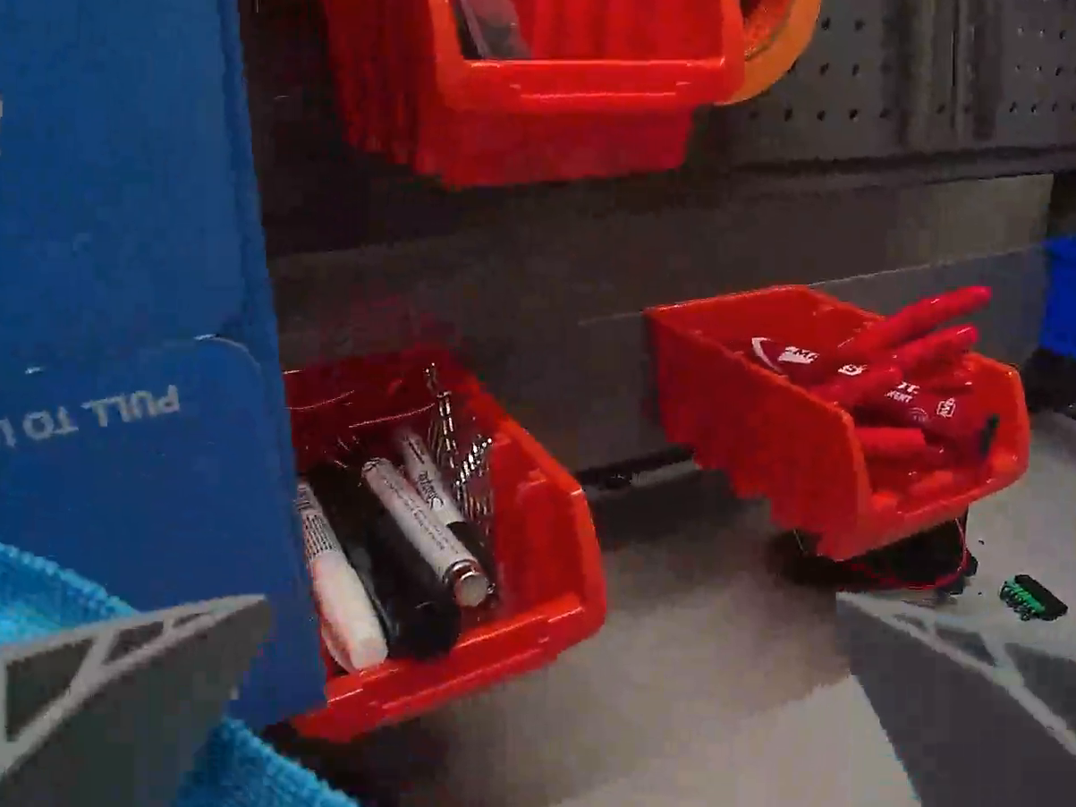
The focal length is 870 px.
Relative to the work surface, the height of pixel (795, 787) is 0.0 centimetres.
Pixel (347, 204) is 22.4 centimetres above the work surface.
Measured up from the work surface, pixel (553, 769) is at 0.0 centimetres.
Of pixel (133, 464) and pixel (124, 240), pixel (124, 240) is higher.
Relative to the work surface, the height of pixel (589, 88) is 27.6 centimetres.
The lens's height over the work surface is 28.5 centimetres.
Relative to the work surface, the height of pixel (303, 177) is 23.8 centimetres.
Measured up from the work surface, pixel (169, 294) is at 25.0 centimetres.
